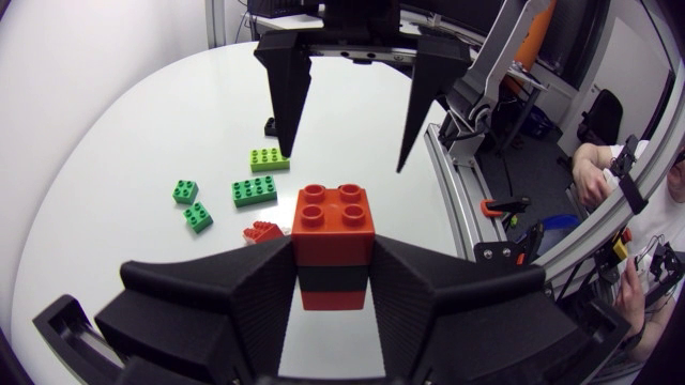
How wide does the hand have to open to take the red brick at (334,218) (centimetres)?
3.1 centimetres
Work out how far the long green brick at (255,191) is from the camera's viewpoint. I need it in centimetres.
33.3 centimetres
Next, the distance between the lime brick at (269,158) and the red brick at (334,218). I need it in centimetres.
30.1 centimetres
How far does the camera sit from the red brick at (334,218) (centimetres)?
9.7 centimetres
